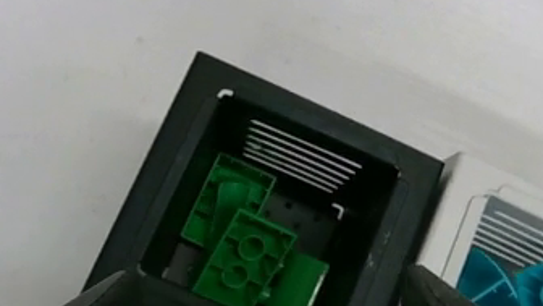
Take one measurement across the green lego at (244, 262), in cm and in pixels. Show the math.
Real size ~ 3.1 cm
Edges: (215, 247), (272, 277)
Apparent size = sqrt((272 - 215)**2 + (277 - 247)**2) = 64 px
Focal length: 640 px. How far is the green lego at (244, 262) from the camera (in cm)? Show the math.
Depth = focal length * real size / apparent size = 640 * 3.1 / 64 = 31.0 cm
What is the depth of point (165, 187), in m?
0.237
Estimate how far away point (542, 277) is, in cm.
27.8
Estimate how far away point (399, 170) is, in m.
0.249
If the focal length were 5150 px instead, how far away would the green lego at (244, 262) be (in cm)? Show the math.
Depth = focal length * real size / apparent size = 5150 * 3.1 / 64 = 249.5 cm
